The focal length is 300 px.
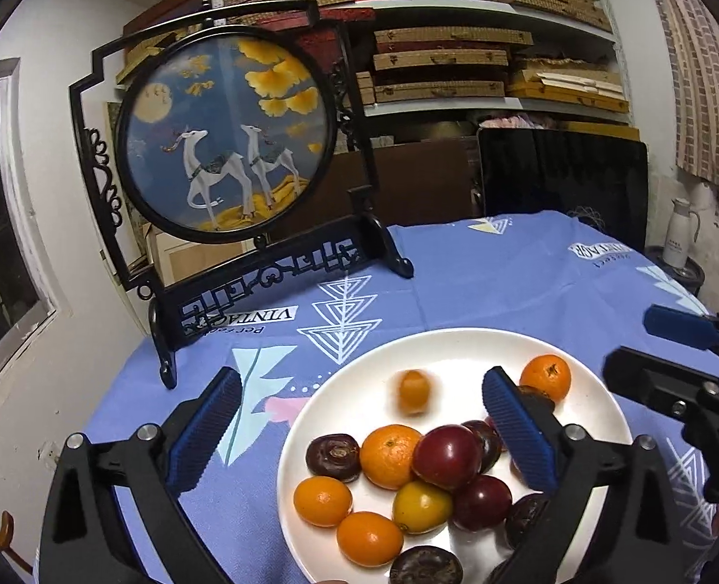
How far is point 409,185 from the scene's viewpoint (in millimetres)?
1074

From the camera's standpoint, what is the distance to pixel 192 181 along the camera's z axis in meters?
0.31

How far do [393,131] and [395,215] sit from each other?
34.8cm

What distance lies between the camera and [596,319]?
27.1 cm

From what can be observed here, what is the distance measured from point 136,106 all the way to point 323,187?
897 millimetres

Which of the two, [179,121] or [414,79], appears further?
[414,79]

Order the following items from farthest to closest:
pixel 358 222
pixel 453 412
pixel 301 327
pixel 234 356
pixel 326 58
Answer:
pixel 326 58
pixel 358 222
pixel 301 327
pixel 234 356
pixel 453 412

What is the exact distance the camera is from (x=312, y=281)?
46.6 cm

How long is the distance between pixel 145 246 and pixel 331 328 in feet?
4.22

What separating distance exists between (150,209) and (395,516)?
400 mm

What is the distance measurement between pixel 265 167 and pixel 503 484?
41.4 cm

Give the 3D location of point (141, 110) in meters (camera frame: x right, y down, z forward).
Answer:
(-0.270, -0.223, 0.240)

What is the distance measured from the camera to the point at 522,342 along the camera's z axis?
9.35 inches

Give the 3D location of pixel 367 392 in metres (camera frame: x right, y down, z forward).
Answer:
(0.007, 0.087, 0.246)

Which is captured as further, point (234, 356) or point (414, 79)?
point (414, 79)

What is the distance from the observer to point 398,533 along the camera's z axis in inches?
5.04

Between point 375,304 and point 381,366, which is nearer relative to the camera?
point 381,366

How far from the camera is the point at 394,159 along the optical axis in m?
1.04

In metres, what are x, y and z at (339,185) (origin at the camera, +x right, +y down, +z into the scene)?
(-0.078, -0.409, 1.094)

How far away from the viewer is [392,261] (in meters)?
0.46

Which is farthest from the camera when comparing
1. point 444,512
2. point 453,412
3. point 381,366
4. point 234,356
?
point 234,356

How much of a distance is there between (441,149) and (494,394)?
1.10 meters

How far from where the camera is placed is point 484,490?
13.2 cm
